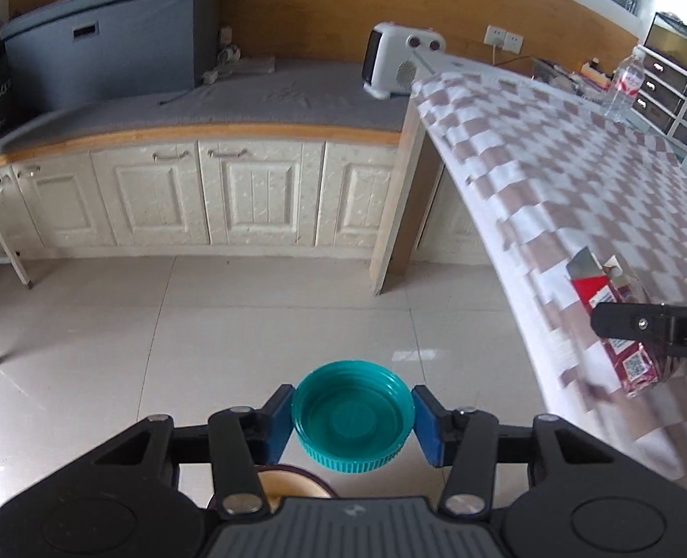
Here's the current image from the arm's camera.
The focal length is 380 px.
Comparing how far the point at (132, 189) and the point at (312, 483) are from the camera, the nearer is the point at (312, 483).
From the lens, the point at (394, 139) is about 0.932 m away.
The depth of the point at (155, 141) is 0.883 m.
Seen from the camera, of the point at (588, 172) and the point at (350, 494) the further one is the point at (350, 494).
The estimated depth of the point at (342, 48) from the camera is 1.240 m.
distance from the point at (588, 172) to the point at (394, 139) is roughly 0.593 m
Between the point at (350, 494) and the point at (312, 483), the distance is 0.264 m.
